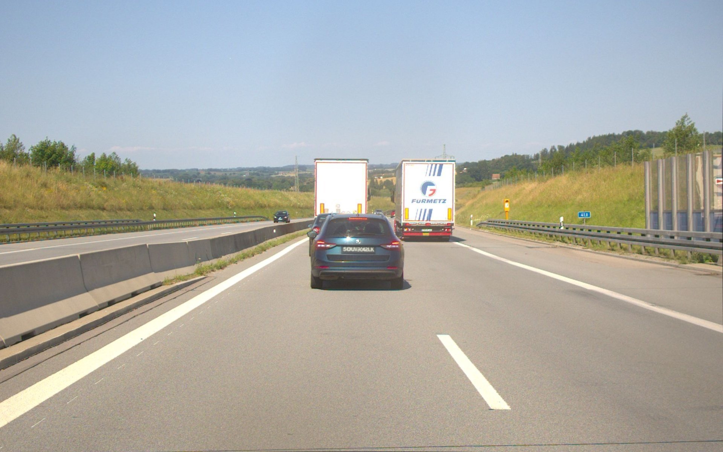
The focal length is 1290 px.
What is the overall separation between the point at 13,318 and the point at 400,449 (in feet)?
21.7

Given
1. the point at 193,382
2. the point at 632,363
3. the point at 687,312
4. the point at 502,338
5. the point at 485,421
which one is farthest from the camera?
the point at 687,312

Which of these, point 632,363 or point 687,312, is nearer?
point 632,363

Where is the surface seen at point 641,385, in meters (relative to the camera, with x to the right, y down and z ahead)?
(2.51, 1.45, 11.48)

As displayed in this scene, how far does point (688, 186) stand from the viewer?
140 feet

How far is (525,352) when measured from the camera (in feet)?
45.8

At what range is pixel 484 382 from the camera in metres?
11.4

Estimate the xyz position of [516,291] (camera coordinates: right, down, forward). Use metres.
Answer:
(2.95, 1.31, 24.19)

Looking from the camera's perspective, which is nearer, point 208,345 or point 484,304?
point 208,345

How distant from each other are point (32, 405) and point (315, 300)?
11451 millimetres

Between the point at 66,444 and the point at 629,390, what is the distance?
5.08m

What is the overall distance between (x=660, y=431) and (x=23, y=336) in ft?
23.6

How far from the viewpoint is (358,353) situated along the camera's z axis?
44.7 feet

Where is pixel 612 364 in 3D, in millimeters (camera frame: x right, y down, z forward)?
(2535, 1423, 12929)

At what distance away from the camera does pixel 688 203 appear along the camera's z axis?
4274 cm

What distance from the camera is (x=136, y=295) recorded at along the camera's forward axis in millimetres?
20099

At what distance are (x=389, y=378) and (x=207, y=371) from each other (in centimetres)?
171

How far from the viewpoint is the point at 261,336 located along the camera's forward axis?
15.4 meters

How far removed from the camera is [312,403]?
1011cm

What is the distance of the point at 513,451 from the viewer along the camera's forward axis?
8.19m

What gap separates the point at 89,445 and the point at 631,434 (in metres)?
3.64

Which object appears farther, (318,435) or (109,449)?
(318,435)

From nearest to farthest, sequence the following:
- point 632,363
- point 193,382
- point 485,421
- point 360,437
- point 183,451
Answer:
point 183,451 → point 360,437 → point 485,421 → point 193,382 → point 632,363
